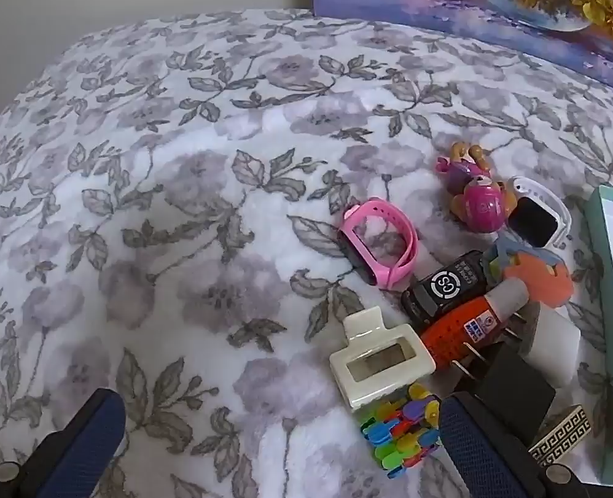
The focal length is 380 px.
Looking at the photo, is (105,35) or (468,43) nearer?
(468,43)

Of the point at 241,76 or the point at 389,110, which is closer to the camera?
the point at 389,110

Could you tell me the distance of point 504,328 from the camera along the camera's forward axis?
19.5cm

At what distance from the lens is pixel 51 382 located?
21.9 cm

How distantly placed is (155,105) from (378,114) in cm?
24.6

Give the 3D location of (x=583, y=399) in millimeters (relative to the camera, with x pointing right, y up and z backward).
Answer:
(190, -95, -189)

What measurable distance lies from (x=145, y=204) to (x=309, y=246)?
148mm

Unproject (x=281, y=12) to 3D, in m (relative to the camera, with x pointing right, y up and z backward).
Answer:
(-0.031, 0.364, -0.496)

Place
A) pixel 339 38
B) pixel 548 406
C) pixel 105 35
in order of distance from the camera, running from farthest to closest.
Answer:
pixel 105 35 → pixel 339 38 → pixel 548 406

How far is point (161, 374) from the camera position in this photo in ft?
0.726

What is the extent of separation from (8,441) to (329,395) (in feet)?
0.812

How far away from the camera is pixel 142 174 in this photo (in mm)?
319

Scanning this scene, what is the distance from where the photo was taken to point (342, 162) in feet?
1.012

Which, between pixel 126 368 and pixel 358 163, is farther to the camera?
pixel 358 163

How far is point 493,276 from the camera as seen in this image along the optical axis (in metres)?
0.217

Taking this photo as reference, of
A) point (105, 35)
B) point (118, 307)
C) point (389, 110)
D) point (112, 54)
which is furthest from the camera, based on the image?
point (105, 35)

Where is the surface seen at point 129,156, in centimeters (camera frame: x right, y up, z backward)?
(-16.7, 9.2, -32.7)

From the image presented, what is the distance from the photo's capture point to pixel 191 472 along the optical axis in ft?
0.613

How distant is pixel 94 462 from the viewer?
2.98 inches

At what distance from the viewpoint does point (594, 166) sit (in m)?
0.296

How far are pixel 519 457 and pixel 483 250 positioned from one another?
208mm

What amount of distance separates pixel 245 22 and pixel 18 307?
1.583ft

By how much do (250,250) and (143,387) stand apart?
122 mm
